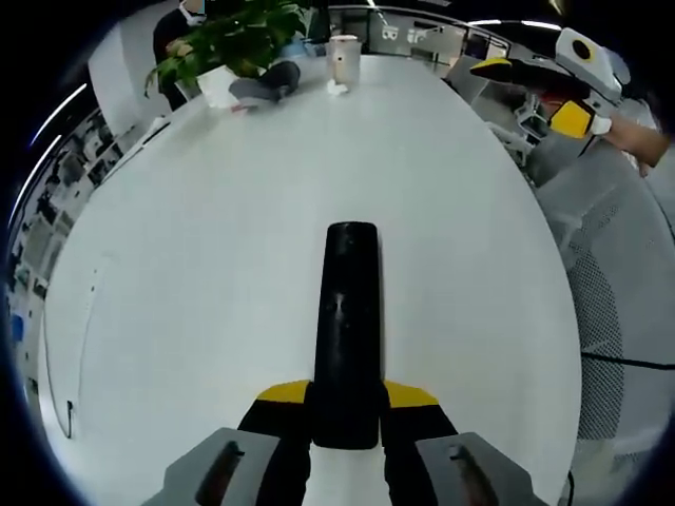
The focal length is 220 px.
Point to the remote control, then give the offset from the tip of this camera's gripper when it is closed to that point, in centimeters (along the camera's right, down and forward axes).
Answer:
(347, 327), offset (0.1, -1.9, -0.2)

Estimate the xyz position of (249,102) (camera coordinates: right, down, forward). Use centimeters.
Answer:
(-19.9, -33.4, 31.1)

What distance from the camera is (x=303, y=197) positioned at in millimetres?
205

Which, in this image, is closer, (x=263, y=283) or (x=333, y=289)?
(x=333, y=289)

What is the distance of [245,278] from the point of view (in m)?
0.165

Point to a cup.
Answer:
[344,58]

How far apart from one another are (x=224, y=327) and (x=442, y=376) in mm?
161

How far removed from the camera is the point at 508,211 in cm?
19.9

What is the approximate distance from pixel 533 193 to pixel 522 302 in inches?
7.22

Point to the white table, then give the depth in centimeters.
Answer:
(190,274), 16.8 centimeters

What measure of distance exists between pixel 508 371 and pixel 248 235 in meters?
0.246

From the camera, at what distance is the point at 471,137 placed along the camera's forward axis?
0.913 feet

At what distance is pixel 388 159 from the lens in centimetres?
23.5

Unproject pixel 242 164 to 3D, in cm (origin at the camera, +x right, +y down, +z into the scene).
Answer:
(-14.1, -13.9, 24.1)

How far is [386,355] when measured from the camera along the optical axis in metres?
0.138

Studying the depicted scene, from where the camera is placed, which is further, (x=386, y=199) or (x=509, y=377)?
(x=386, y=199)

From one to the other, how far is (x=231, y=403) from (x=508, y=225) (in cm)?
29.7

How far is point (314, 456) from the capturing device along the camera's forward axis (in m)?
0.105

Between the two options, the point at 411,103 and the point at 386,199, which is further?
the point at 411,103

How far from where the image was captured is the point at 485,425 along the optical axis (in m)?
0.108
